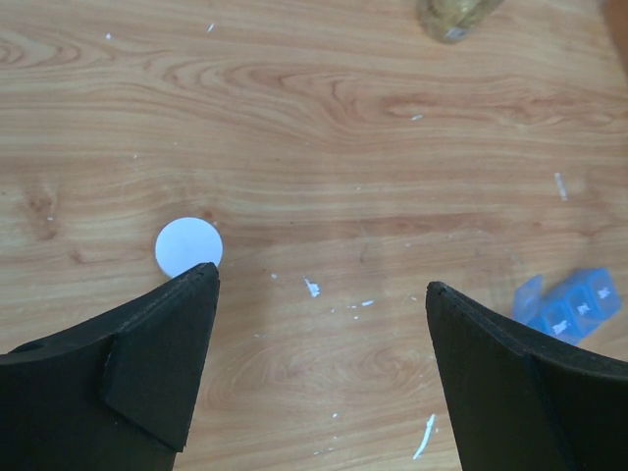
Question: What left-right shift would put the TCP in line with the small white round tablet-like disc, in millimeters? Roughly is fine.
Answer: 80mm to the left.

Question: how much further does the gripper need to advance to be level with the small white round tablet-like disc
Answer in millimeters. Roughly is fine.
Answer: Roughly 63mm.

